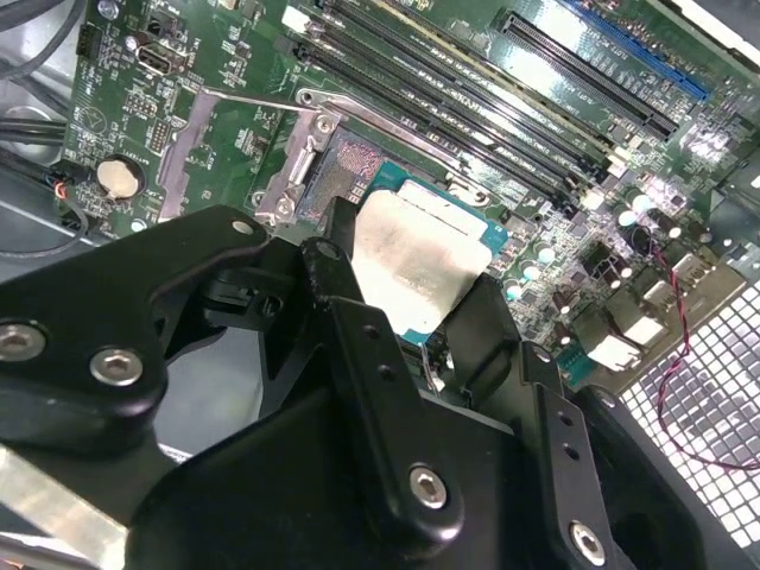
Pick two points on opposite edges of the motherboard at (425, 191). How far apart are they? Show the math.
True size ≈ 32.7 cm
Endpoints: (75, 191), (751, 191)
Size in pixels = 751 - 75 = 676 px
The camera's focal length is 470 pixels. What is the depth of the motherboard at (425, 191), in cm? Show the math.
Distance from the camera = focal length · true size / size in pixels = 470 · 32.7 / 676 = 22.7 cm
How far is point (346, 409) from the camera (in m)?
0.076
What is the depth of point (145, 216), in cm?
24.8
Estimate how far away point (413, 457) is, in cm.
6.6
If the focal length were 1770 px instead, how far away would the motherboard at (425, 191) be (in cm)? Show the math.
Distance from the camera = focal length · true size / size in pixels = 1770 · 32.7 / 676 = 85.6 cm
